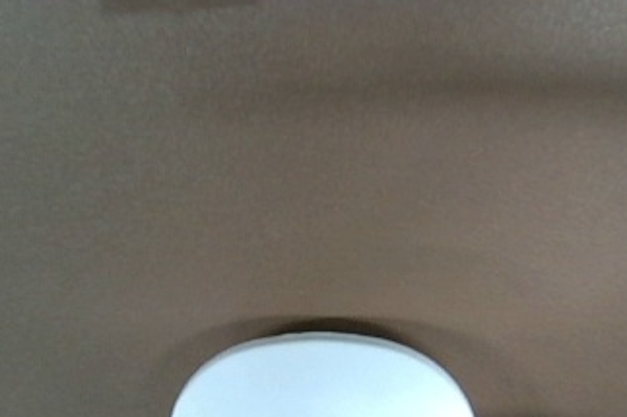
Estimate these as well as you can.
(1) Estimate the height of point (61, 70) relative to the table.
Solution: 0.0 centimetres
